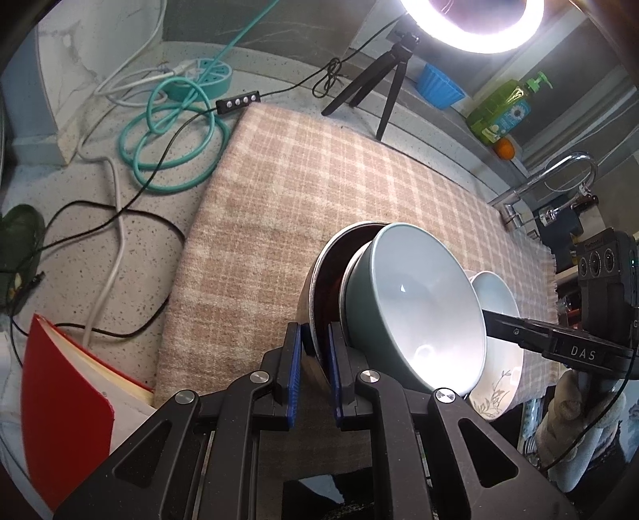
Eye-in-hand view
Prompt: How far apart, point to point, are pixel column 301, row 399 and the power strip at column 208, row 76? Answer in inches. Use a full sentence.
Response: Between pixel column 301, row 399 and the power strip at column 208, row 76, the distance is 17.2 inches.

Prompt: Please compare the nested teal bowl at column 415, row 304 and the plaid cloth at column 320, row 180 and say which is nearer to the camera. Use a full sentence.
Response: In the depth comparison of the nested teal bowl at column 415, row 304 and the plaid cloth at column 320, row 180, the closer one is the nested teal bowl.

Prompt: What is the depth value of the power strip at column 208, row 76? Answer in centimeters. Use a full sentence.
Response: The power strip at column 208, row 76 appears at a camera distance of 26.8 centimeters.

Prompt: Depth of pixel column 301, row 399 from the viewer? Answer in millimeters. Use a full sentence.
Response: The camera sees pixel column 301, row 399 at a depth of 180 millimeters.

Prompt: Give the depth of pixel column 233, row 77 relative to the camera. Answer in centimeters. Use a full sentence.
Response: Pixel column 233, row 77 sits 32.6 centimeters from the camera.

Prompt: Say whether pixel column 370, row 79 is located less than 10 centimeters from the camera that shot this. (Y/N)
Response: N

